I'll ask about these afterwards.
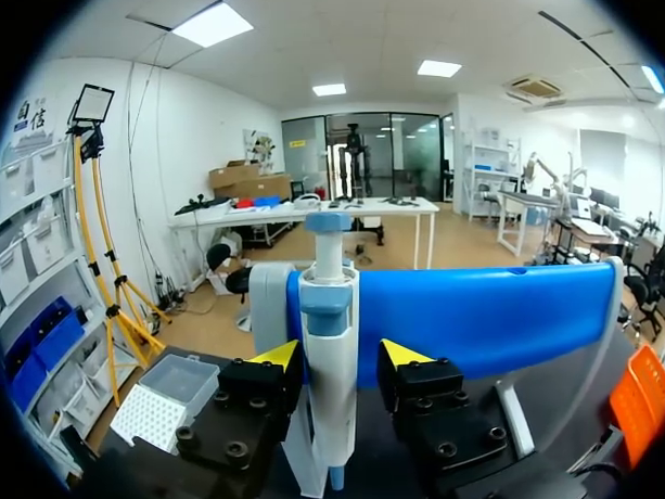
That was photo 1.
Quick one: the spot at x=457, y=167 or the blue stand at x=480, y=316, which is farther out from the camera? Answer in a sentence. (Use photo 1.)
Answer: In terms of distance to the camera, between the blue stand at x=480, y=316 and the spot at x=457, y=167 the larger belongs to the spot at x=457, y=167.
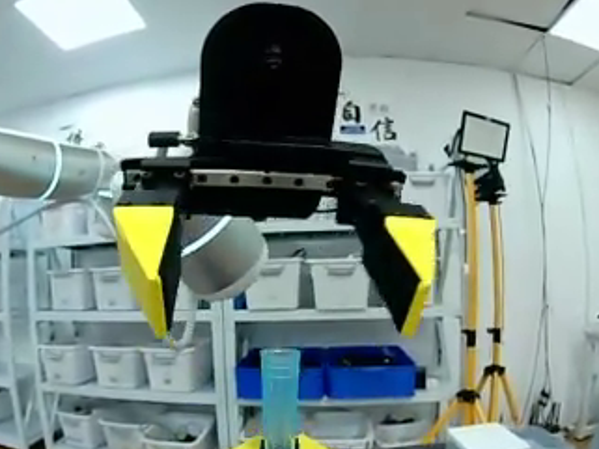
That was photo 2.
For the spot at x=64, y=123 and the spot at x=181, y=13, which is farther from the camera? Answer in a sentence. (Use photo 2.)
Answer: Seen from the camera, of the spot at x=64, y=123 and the spot at x=181, y=13 the further one is the spot at x=64, y=123.
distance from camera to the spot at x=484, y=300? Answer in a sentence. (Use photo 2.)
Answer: The picture puts the spot at x=484, y=300 at a depth of 224 cm.
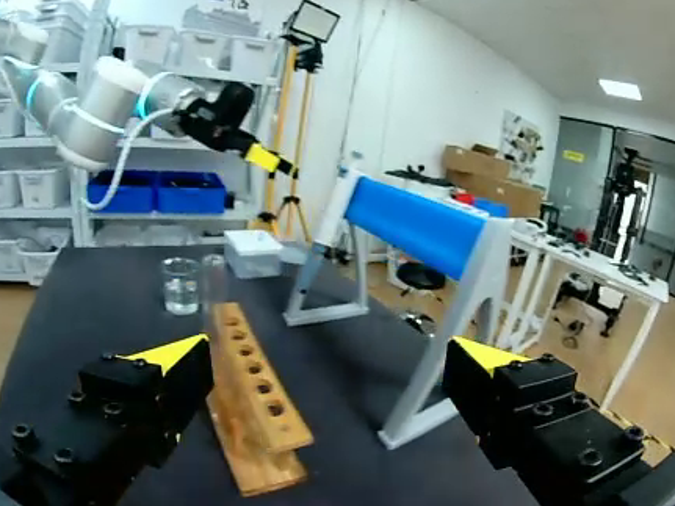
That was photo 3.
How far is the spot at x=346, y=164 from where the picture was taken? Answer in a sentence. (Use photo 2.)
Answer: Measured from the camera, the spot at x=346, y=164 is 18 cm away.
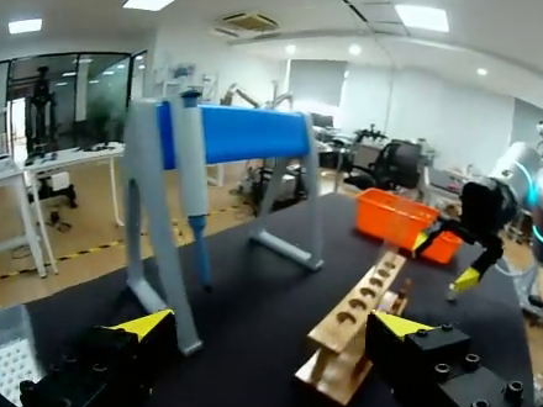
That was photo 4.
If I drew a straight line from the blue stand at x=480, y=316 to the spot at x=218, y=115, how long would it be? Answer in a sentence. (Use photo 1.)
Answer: The segment joining the blue stand at x=480, y=316 and the spot at x=218, y=115 has a length of 380 cm.
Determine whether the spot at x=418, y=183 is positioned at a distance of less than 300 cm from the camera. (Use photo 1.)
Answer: no
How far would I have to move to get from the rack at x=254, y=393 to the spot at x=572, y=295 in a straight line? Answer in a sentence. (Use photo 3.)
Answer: Measured point to point, the rack at x=254, y=393 and the spot at x=572, y=295 are 327 cm apart.
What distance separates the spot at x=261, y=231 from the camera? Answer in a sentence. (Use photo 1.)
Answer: The picture puts the spot at x=261, y=231 at a depth of 303 cm.
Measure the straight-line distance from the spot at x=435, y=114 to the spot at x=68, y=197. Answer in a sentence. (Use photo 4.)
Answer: Measured point to point, the spot at x=435, y=114 and the spot at x=68, y=197 are 597 cm apart.
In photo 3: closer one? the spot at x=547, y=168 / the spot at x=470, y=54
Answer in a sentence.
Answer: Looking at the spot at x=547, y=168 and the spot at x=470, y=54, what sits nearer the lens is the spot at x=470, y=54.
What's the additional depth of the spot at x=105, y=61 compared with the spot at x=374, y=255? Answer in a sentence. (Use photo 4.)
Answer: The spot at x=105, y=61 sits deeper in the scene than the spot at x=374, y=255, by 354 cm.
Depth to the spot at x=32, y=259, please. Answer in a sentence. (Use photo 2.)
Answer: The camera is separated from the spot at x=32, y=259 by 191 cm.
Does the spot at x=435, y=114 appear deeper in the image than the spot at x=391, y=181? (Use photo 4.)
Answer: yes
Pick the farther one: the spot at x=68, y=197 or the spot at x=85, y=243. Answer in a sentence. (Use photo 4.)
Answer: Of the spot at x=68, y=197 and the spot at x=85, y=243, the more distant from the viewpoint is the spot at x=68, y=197.
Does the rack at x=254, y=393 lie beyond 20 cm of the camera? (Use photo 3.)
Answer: yes
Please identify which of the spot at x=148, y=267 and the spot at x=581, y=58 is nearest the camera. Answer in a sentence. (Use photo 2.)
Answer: Of the spot at x=148, y=267 and the spot at x=581, y=58, the camera is closer to the spot at x=148, y=267.
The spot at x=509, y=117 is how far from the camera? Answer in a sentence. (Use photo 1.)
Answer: The spot at x=509, y=117 is at a depth of 304 cm.
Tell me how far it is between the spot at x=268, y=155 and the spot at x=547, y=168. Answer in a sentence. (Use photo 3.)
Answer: Measured in 3D, the distance from the spot at x=268, y=155 to the spot at x=547, y=168 is 593 cm.
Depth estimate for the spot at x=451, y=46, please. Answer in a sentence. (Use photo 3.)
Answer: The distance between the lens and the spot at x=451, y=46 is 294 cm.
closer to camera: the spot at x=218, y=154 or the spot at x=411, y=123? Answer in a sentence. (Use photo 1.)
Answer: Looking at the spot at x=218, y=154 and the spot at x=411, y=123, what sits nearer the lens is the spot at x=218, y=154.
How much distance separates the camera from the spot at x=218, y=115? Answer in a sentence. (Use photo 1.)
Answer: The spot at x=218, y=115 appears at a camera distance of 273 cm.
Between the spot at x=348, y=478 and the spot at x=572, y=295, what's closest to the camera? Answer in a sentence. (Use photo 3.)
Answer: Comparing how far the spot at x=348, y=478 and the spot at x=572, y=295 are from the camera, the nearer is the spot at x=348, y=478.
